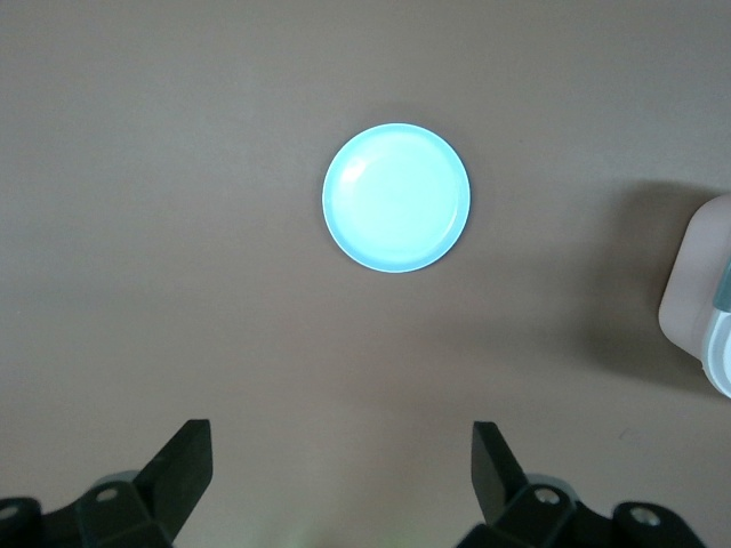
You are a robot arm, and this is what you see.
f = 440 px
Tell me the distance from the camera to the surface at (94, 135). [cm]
Approximately 58.8cm
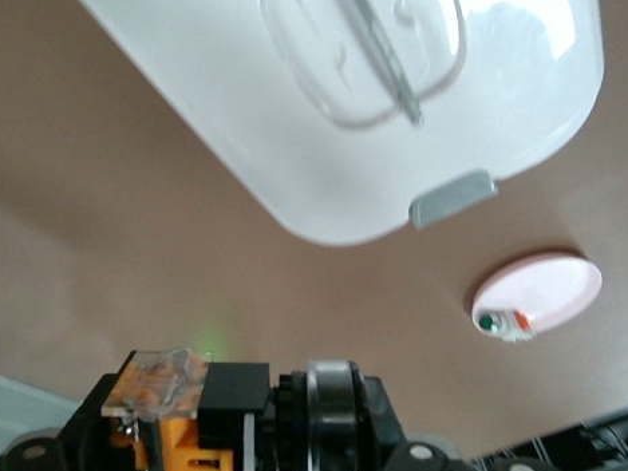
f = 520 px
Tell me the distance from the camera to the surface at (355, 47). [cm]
Approximately 29.0cm
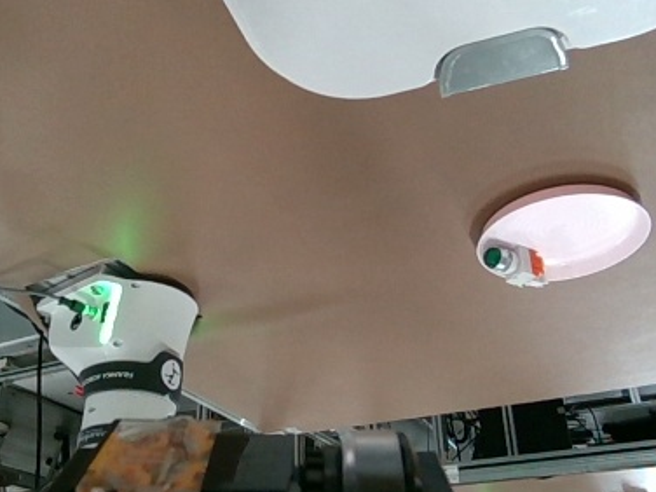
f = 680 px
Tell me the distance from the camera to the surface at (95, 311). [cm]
Approximately 83.4cm
